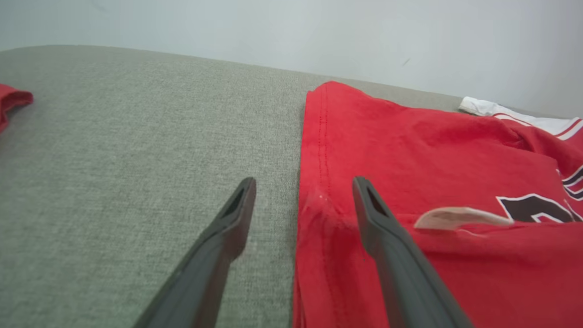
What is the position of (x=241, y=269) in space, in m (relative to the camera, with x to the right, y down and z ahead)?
(-0.023, 0.048, 0.110)

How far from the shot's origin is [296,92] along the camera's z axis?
9.60 inches

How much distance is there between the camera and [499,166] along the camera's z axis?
18.6 centimetres

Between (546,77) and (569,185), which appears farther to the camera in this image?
(546,77)

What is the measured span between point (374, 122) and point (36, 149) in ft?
0.768

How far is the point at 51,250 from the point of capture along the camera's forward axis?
4.10 inches

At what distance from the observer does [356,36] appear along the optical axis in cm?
45.0

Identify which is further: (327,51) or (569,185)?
(327,51)

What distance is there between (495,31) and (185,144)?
61.2 centimetres

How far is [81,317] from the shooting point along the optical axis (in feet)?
0.296

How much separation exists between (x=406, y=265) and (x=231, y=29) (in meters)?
0.476

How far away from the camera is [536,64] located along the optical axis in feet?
1.621

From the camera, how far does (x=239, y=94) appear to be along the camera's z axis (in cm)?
22.2

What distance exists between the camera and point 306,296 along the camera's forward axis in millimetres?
102

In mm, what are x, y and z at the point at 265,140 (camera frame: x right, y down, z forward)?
(-19, -17, 175)

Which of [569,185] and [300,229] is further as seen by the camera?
[569,185]

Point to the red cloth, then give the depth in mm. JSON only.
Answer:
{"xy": [431, 152], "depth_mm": 190}

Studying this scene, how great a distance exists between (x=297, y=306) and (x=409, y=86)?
0.537 meters
